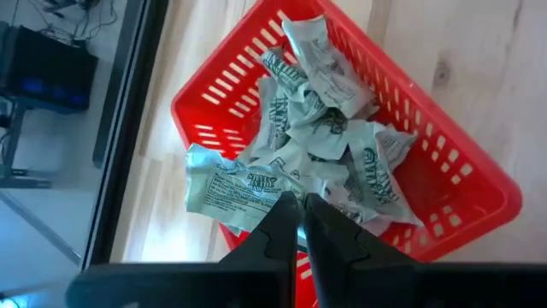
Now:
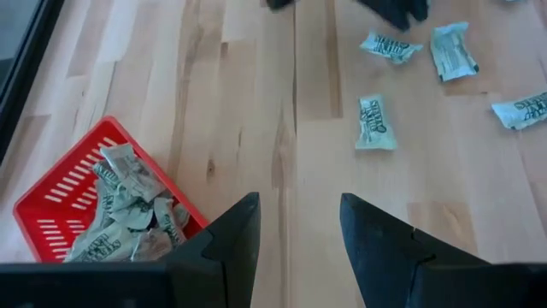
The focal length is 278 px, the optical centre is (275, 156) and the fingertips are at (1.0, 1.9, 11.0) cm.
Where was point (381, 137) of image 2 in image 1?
out of view
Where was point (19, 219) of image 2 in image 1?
[176, 119]
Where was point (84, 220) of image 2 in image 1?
[242, 132]
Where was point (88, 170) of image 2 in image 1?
[252, 63]
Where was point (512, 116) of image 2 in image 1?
out of view
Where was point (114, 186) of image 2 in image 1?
[293, 89]
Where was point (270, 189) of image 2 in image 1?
out of view
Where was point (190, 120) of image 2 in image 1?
out of view
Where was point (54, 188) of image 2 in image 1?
[212, 85]
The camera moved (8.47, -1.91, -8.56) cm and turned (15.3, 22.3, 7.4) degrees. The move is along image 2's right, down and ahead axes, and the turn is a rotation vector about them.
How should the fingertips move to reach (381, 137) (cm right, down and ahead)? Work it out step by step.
Same point in image 1: out of view, so can't triangulate
Depth: about 22.6 cm
Right of the camera = (x - centre x) * depth / focal length = (381 - 275) * 22.6 / 278 = 8.6 cm
Down from the camera = (y - centre y) * depth / focal length = (137 - 156) * 22.6 / 278 = -1.5 cm
Offset = (right, down, depth) - fingertips = (8.6, -1.5, 22.6) - (1.0, 1.9, 11.0) = (7.6, -3.4, 11.6) cm
Between the fingers? no
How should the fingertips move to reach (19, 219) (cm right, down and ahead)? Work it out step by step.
Same point in image 1: (176, 119)
Lens distortion: small
Without the rotation = (176, 119) rotated by (-15.3, -22.3, -7.4) degrees = (24, 220)
Shift in x = 24 - 19 = 5 px, too small to triangulate
Depth: about 22.4 cm
Right of the camera: about -21.0 cm
Down from the camera: about 5.1 cm
Offset = (right, down, depth) - fingertips = (-21.0, 5.1, 22.4) - (1.0, 1.9, 11.0) = (-22.0, 3.2, 11.4) cm
Between the fingers? no
